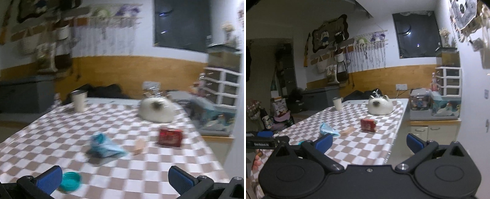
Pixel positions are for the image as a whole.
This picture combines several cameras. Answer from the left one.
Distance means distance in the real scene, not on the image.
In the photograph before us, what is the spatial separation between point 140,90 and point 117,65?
36.7cm

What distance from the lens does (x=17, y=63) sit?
1.83m

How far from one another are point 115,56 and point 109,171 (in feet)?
4.83

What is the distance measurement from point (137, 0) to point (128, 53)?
641mm

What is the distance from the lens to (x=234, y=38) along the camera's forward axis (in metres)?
1.08

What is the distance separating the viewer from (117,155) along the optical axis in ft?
1.41

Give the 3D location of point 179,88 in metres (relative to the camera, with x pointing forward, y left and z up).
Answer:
(1.655, -0.614, 0.133)

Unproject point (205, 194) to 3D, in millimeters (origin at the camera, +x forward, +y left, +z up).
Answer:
(70, -48, -50)

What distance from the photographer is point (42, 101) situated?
1.54 metres

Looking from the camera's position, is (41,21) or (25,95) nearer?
(25,95)

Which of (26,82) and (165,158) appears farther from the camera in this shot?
(26,82)

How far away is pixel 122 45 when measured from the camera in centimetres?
165.8

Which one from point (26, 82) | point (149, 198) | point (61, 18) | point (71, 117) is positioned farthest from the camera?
point (61, 18)

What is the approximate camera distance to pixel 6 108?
5.019ft

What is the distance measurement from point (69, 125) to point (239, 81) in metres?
1.26

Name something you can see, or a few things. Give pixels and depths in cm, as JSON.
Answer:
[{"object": "crumpled blue wrapper", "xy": [104, 148], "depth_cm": 38.7}, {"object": "teal cap", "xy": [70, 181], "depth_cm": 30.4}, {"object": "red packet", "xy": [170, 137], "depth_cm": 48.0}, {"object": "checkered table", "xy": [137, 177], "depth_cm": 33.6}]

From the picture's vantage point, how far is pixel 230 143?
109.1 centimetres

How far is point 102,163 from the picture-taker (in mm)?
391
